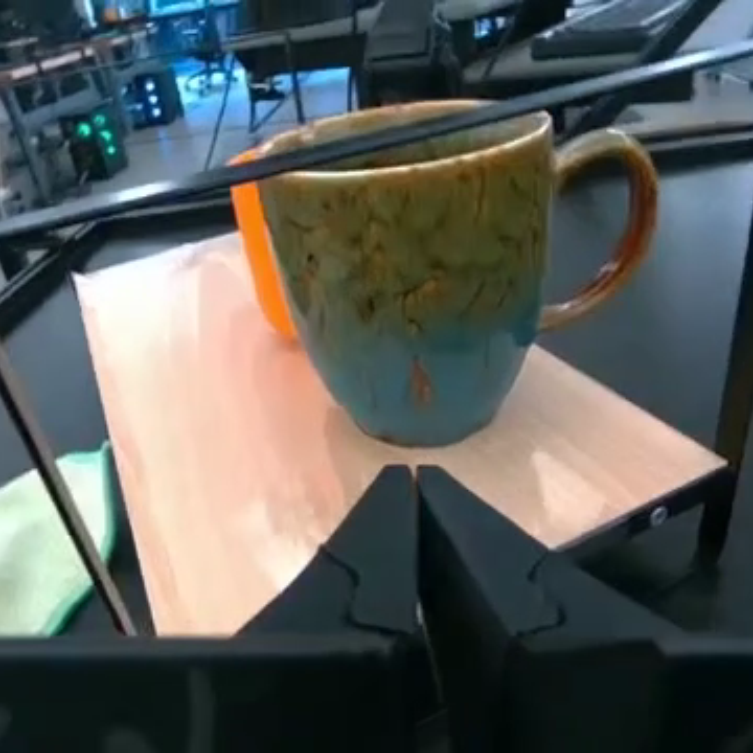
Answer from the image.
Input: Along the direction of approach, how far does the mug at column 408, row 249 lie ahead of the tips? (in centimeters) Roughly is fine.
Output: 11 cm
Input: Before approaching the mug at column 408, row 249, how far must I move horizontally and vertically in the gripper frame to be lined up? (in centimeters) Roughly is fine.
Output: Right by 1 cm / up by 2 cm
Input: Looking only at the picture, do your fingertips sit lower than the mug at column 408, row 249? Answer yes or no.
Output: Yes
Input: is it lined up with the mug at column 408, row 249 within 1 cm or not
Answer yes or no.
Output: No
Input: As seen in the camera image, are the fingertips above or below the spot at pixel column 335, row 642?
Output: Above
